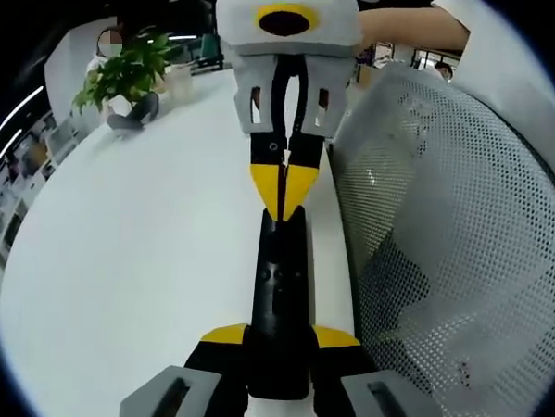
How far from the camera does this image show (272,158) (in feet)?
0.47

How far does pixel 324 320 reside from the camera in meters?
0.12

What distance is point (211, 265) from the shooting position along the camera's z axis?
0.518ft

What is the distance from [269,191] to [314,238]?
0.06 metres

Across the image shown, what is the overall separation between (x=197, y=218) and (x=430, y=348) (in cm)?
23.7

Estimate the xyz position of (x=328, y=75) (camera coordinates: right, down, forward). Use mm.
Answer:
(34, -94, 111)

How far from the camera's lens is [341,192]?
8.87 inches

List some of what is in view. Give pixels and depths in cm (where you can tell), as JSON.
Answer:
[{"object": "white cup", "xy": [178, 81], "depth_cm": 44.3}, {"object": "potted plant", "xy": [124, 73]}, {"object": "white table", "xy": [143, 259], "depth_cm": 16.1}, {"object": "slim black remote control", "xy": [281, 286], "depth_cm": 12.4}]

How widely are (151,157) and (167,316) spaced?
290 mm

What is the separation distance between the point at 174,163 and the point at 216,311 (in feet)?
0.77

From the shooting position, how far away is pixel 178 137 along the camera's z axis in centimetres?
33.9

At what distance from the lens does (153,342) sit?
4.22 inches

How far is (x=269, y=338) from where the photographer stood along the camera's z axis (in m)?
0.10

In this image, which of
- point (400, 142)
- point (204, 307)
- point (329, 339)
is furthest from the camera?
point (400, 142)

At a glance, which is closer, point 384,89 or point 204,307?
point 204,307

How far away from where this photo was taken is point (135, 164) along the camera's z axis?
289 mm

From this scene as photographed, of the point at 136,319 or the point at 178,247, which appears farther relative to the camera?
the point at 178,247

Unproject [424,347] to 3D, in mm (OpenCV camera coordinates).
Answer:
(102, 92, 79)
